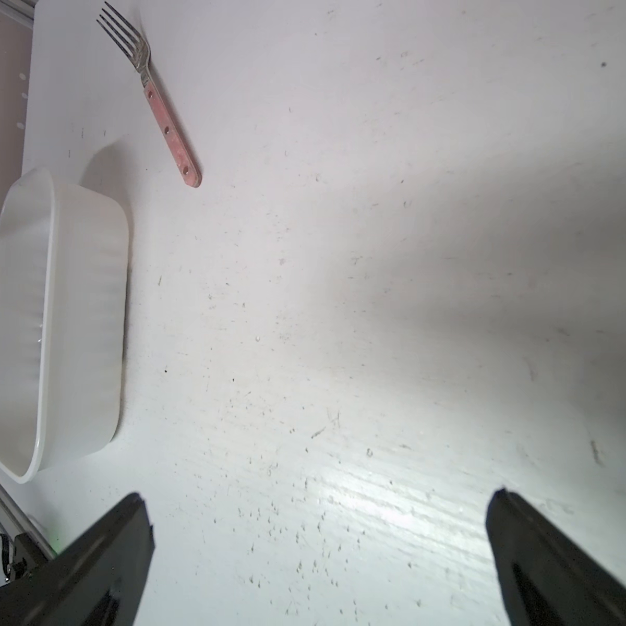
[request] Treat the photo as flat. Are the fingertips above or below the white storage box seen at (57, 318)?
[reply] Below
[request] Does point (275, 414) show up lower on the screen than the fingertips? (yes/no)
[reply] No
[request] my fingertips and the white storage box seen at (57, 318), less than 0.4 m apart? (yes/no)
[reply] Yes
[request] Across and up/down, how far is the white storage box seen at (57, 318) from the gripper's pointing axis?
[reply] Left by 0.201 m / down by 0.037 m
